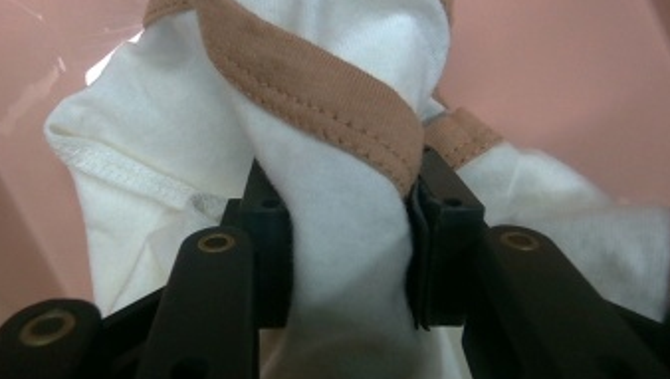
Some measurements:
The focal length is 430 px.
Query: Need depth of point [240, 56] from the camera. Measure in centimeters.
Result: Measured from the camera, point [240, 56] is 8.0 cm away.
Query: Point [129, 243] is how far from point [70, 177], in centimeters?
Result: A string stretched from point [70, 177] to point [129, 243] would measure 2.6 cm.
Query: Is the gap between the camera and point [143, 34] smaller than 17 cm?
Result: yes
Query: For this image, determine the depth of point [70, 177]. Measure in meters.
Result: Looking through the camera, point [70, 177] is about 0.109 m away.
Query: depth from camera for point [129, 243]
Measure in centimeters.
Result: Looking through the camera, point [129, 243] is about 10.4 cm away.
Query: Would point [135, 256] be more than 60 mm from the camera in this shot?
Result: yes
